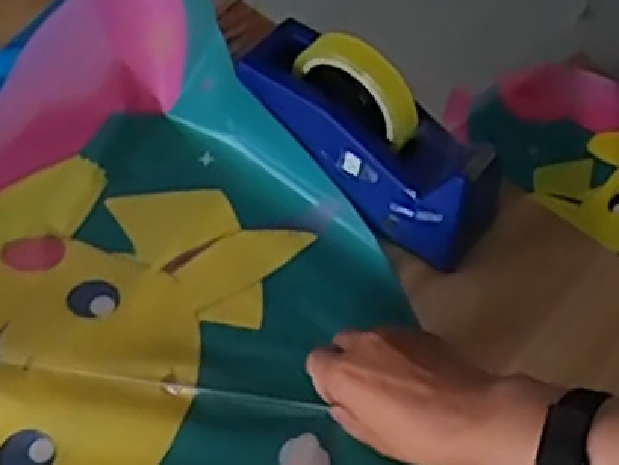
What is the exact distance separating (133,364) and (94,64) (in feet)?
0.881

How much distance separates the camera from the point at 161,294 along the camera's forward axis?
2.267ft

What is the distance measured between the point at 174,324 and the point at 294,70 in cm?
20.3

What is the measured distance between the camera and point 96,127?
765 millimetres

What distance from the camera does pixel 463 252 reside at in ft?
2.266

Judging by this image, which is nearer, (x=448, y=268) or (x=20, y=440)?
(x=20, y=440)

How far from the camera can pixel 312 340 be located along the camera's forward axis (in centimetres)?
65.8

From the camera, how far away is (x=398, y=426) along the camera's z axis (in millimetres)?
534

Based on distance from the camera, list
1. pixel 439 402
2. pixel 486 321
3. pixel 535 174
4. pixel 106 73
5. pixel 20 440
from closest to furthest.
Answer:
pixel 439 402
pixel 20 440
pixel 486 321
pixel 106 73
pixel 535 174

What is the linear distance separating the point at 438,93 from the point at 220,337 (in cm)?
149.9

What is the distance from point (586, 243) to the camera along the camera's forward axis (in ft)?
2.279

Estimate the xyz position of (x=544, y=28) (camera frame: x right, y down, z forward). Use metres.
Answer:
(0.457, -0.398, 1.804)

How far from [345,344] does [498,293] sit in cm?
15.6

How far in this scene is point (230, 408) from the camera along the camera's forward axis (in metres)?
0.640

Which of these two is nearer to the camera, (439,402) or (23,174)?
(439,402)

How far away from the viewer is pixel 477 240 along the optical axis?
0.690 metres

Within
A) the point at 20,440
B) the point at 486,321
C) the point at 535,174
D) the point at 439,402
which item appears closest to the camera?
the point at 439,402

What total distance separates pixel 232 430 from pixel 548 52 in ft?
4.655

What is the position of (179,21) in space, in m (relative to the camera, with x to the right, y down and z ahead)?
(-0.106, -0.172, 0.776)

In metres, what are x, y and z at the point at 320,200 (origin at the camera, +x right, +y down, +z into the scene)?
(0.008, -0.024, 0.712)

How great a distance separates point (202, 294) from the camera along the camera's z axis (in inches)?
27.20

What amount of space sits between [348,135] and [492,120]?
76.4 centimetres
